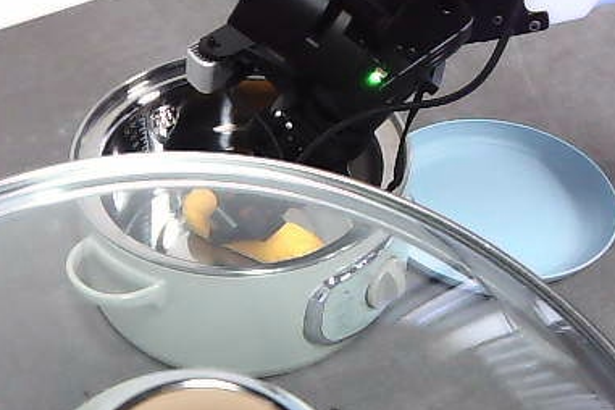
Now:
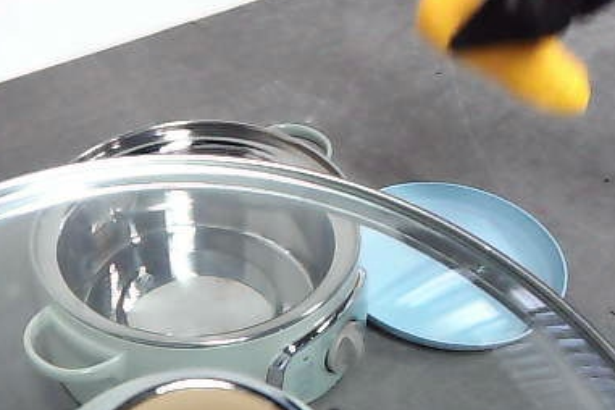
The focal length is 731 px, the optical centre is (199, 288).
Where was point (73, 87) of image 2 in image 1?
[114, 22]
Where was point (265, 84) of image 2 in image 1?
hidden
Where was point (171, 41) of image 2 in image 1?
out of view
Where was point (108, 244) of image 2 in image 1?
hidden
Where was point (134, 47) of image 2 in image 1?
out of view
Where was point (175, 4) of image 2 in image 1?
out of view
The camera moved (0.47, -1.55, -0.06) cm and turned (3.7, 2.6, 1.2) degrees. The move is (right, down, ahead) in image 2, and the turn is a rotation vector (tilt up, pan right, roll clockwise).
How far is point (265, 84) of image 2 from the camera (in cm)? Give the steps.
Same point in image 1: hidden, so can't triangulate
Depth by eye ≈ 87.7 cm
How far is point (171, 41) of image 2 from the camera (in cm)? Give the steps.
Same point in image 1: out of view, so can't triangulate
Depth by eye ≈ 95.8 cm
